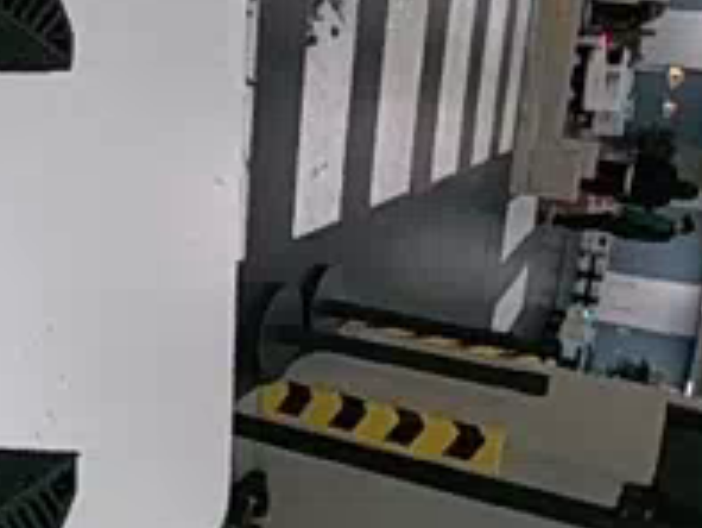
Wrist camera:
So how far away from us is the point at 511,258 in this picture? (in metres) about 7.18 m
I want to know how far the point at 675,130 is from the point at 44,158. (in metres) about 13.09 m
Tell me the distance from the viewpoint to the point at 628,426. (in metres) about 2.49 m
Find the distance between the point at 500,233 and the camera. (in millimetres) about 6494 mm
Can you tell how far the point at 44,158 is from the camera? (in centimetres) about 41 cm
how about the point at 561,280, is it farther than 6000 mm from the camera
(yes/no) yes
